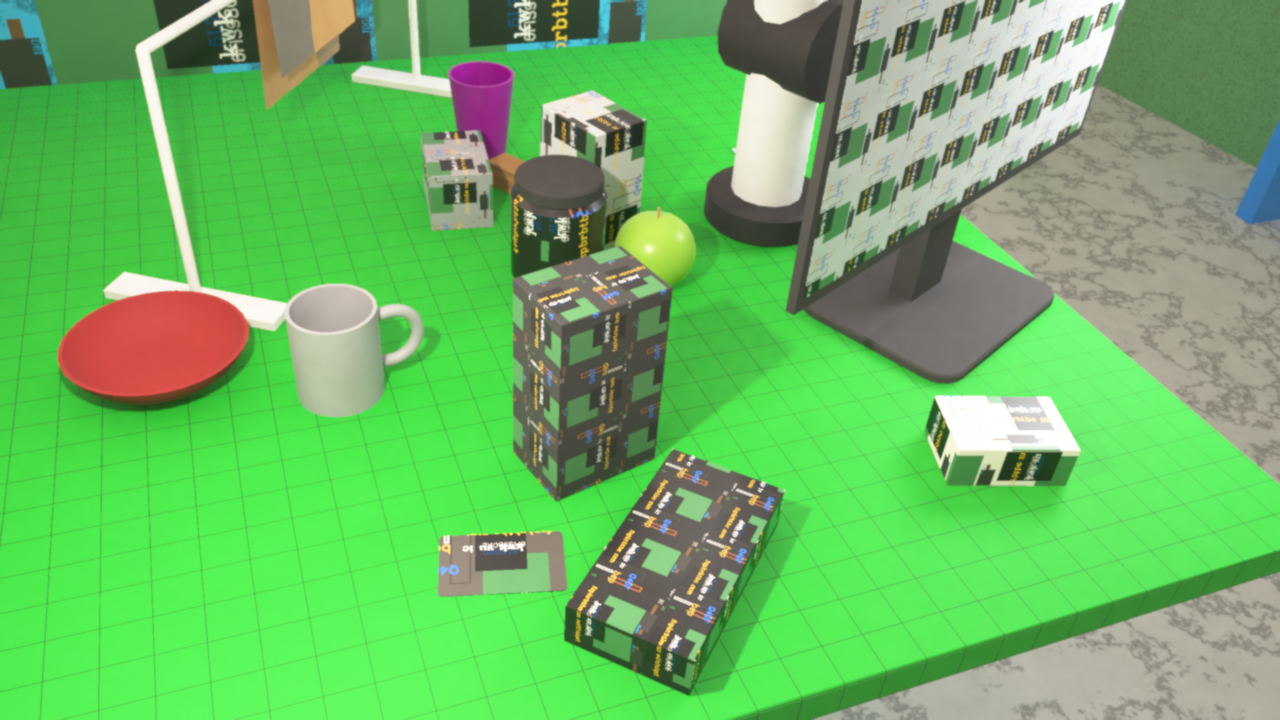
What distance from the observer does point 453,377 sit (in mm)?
884

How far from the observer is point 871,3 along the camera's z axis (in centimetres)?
67.7

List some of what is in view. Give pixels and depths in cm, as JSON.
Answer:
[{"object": "box", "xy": [1000, 441], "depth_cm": 80.9}]

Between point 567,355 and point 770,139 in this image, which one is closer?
point 567,355

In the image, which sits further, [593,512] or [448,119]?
[448,119]

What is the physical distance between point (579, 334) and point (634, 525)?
135 mm

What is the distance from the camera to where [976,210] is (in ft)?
10.164

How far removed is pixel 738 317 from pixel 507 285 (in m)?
0.218

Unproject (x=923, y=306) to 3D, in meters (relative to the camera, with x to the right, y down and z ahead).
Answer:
(0.267, -0.050, 1.001)

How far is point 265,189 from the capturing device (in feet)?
3.630

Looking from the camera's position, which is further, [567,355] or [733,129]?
[733,129]

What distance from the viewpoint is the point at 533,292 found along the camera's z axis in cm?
70.7

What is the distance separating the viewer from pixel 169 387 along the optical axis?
842 mm

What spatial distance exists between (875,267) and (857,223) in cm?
24.6

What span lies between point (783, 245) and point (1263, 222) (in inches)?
106.82

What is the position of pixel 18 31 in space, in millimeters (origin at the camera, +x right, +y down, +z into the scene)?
(-713, -377, 1219)

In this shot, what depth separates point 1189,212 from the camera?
3183 mm

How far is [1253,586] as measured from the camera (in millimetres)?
1996
